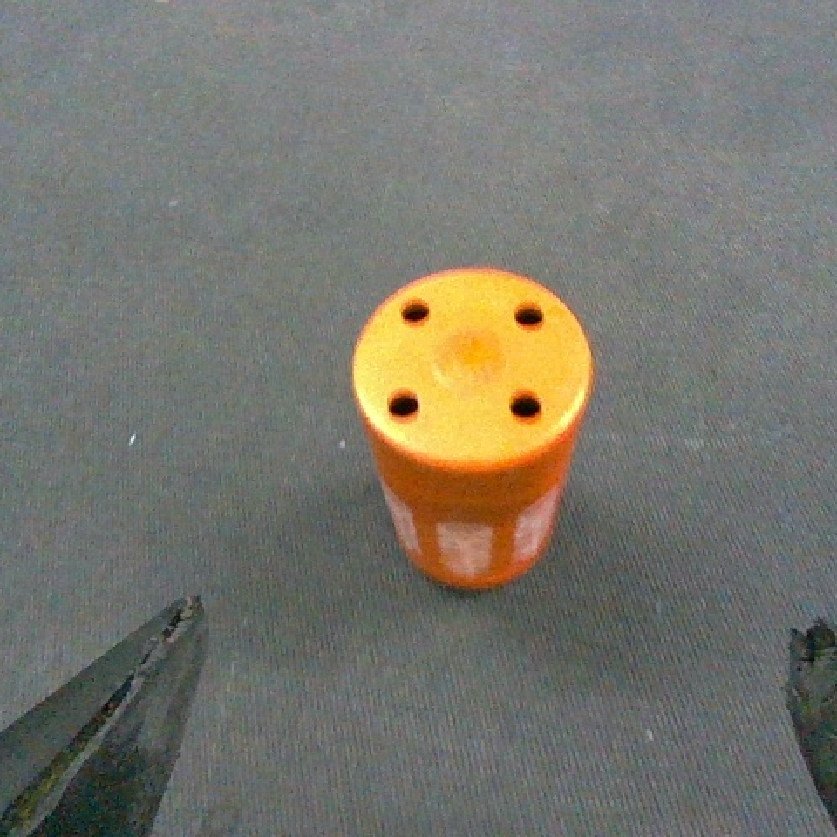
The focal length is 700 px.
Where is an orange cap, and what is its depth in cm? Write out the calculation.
Pixel: (473, 421)
Edges: (374, 458), (592, 390)
Span in the image = sqrt((592 - 374)^2 + (458 - 390)^2) = 228 px
True span: about 4.1 cm
Depth = focal length * true span / span in the image = 700 * 4.1 / 228 = 12.6 cm
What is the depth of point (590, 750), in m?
0.165
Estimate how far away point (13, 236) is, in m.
0.259
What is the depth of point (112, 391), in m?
0.222
